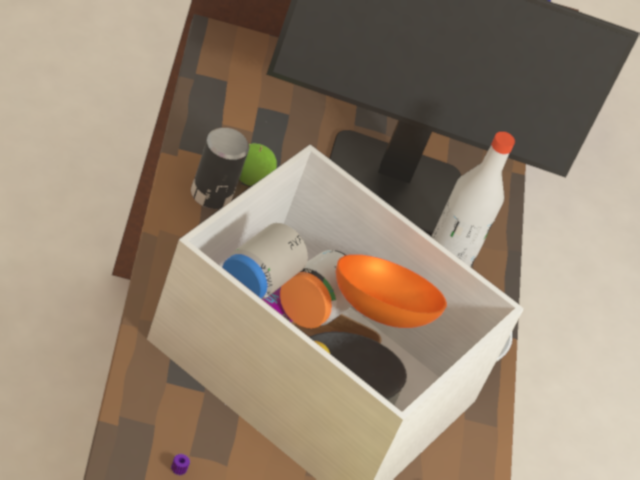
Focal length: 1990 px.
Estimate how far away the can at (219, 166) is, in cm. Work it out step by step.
Actual span ≈ 13.2 cm
Edge pixels: (206, 207), (232, 129)
Span in pixels = sqrt((232 - 206)^2 + (207 - 129)^2) = 82 px
Distance = focal length * actual span / span in pixels = 1990 * 13.2 / 82 = 320.3 cm
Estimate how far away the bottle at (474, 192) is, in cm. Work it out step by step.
Actual span ≈ 7.4 cm
Edge pixels: (456, 184), (500, 205)
Span in pixels = sqrt((500 - 456)^2 + (205 - 184)^2) = 49 px
Distance = focal length * actual span / span in pixels = 1990 * 7.4 / 49 = 300.5 cm
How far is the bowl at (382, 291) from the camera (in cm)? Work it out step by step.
Actual span ≈ 15.5 cm
Edge pixels: (336, 270), (438, 316)
Span in pixels = sqrt((438 - 336)^2 + (316 - 270)^2) = 112 px
Distance = focal length * actual span / span in pixels = 1990 * 15.5 / 112 = 275.4 cm
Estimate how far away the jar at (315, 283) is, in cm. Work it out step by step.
Actual span ≈ 8.4 cm
Edge pixels: (304, 267), (338, 315)
Span in pixels = sqrt((338 - 304)^2 + (315 - 267)^2) = 59 px
Distance = focal length * actual span / span in pixels = 1990 * 8.4 / 59 = 283.3 cm
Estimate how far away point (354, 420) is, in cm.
268.5
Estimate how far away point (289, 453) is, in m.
2.808
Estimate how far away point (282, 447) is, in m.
2.812
